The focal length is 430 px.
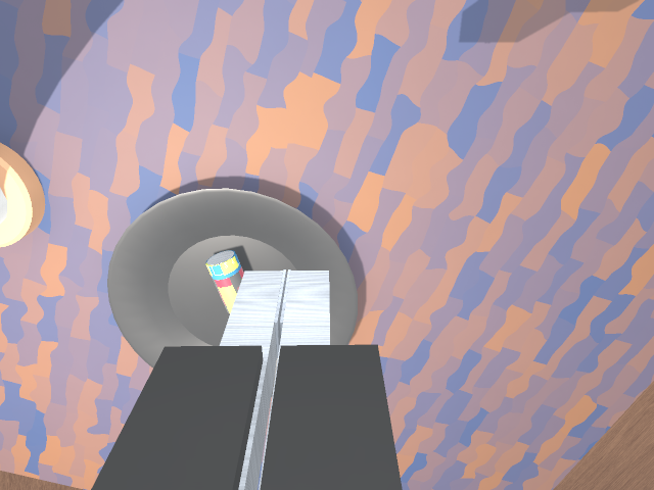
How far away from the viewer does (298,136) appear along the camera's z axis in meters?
0.331

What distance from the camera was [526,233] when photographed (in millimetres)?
364

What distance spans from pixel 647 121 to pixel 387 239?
0.702 feet

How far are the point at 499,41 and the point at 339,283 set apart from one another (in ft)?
0.717

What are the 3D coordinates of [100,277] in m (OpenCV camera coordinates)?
(-0.205, 0.029, 0.387)

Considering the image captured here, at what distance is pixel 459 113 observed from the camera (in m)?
0.322

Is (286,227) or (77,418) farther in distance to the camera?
(77,418)

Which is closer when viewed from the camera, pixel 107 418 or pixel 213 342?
pixel 213 342

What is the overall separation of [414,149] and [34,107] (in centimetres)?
29.1

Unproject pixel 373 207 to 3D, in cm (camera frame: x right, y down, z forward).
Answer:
(3.9, -3.1, 35.6)

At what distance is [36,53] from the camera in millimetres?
307

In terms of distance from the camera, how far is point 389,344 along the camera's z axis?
16.43 inches

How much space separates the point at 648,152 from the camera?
334 mm

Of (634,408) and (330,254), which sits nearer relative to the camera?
(330,254)

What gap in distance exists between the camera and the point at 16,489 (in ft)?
5.291

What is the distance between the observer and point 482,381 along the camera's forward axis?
1.432 feet
